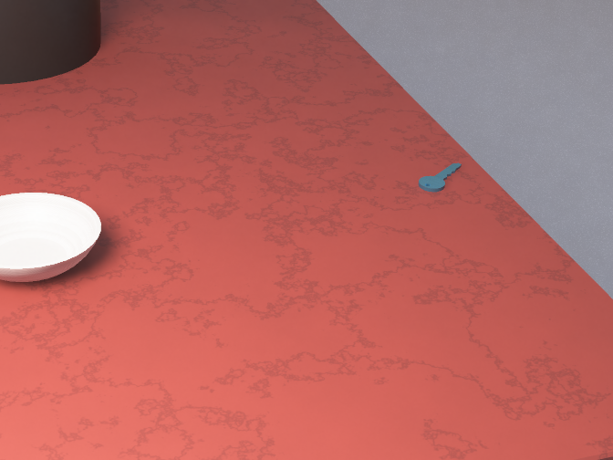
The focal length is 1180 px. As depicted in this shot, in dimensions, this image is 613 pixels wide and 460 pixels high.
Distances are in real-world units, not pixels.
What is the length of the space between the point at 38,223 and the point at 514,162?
1.73m

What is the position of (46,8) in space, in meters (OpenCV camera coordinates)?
(-0.230, -0.196, 1.044)

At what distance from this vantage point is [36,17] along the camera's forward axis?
1043 millimetres

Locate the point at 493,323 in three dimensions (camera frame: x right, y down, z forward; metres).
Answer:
(0.124, 0.062, 0.779)

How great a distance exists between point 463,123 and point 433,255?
1.78 metres

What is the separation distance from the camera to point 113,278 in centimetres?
80.1

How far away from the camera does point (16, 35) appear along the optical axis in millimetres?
1041

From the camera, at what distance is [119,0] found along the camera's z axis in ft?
4.14

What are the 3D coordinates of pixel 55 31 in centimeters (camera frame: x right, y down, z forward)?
(-22.6, -17.9, 106.1)

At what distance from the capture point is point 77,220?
32.68 inches

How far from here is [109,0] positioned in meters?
1.26

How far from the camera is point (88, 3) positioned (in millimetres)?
1089

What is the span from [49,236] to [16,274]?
76mm

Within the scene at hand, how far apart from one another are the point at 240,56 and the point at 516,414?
0.56 m

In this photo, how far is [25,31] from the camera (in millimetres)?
1043

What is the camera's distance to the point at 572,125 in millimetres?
2619
